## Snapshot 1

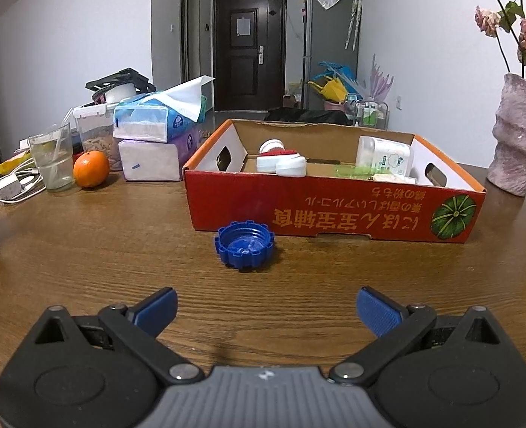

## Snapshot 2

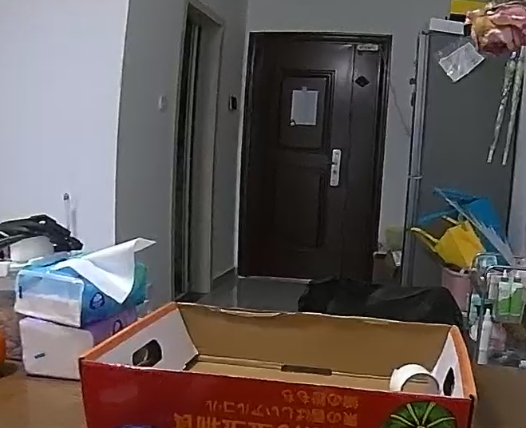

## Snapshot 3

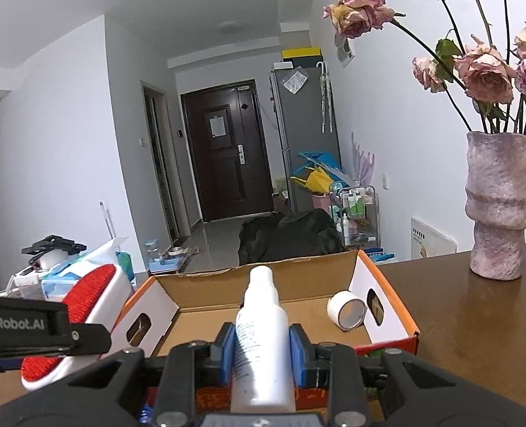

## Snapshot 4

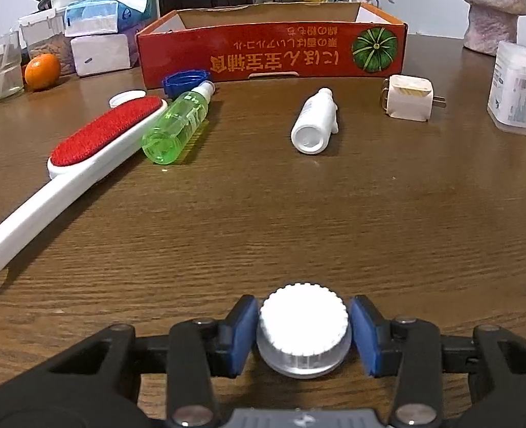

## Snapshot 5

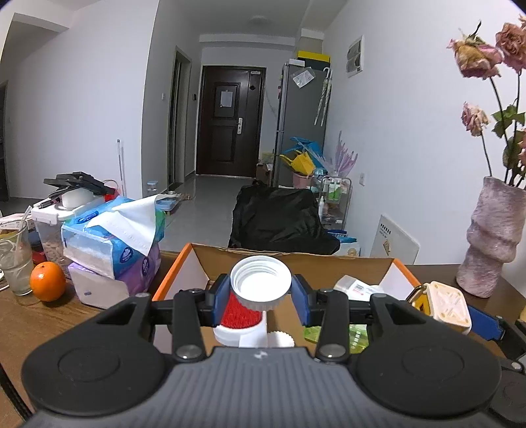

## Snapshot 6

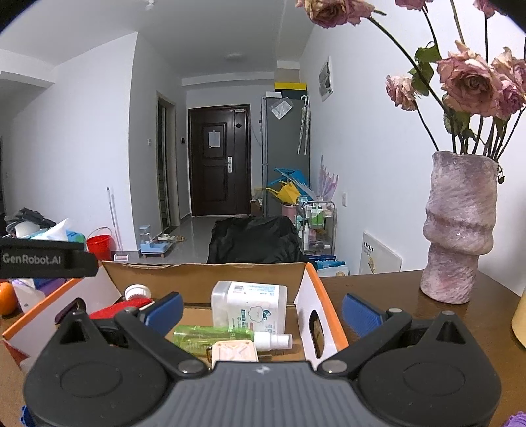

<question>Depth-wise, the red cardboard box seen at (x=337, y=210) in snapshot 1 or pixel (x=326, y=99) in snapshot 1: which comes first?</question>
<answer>Checking the red cardboard box seen at (x=337, y=210) in snapshot 1 against pixel (x=326, y=99) in snapshot 1, the one with less depth is the red cardboard box seen at (x=337, y=210) in snapshot 1.</answer>
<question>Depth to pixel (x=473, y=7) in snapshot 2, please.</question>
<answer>Measured from the camera, pixel (x=473, y=7) in snapshot 2 is 3154 mm away.</answer>
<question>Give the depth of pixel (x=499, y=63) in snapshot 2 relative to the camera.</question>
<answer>Pixel (x=499, y=63) in snapshot 2 sits 3002 mm from the camera.</answer>
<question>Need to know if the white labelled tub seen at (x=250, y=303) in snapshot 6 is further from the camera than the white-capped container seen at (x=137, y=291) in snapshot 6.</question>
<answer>no</answer>
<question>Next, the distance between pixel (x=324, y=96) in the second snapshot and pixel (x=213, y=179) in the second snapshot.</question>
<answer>The distance from pixel (x=324, y=96) in the second snapshot to pixel (x=213, y=179) in the second snapshot is 1197 mm.</answer>
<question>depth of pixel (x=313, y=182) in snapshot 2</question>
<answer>Pixel (x=313, y=182) in snapshot 2 has a depth from the camera of 5007 mm.</answer>
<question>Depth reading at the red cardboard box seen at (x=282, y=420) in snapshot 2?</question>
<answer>Relative to the camera, the red cardboard box seen at (x=282, y=420) in snapshot 2 sits at a depth of 445 mm.</answer>
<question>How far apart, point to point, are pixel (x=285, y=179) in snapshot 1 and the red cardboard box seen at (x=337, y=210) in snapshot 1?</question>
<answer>The Euclidean distance from pixel (x=285, y=179) in snapshot 1 to the red cardboard box seen at (x=337, y=210) in snapshot 1 measures 61 mm.</answer>
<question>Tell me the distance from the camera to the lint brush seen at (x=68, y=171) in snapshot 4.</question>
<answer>The distance from the camera to the lint brush seen at (x=68, y=171) in snapshot 4 is 256 mm.</answer>
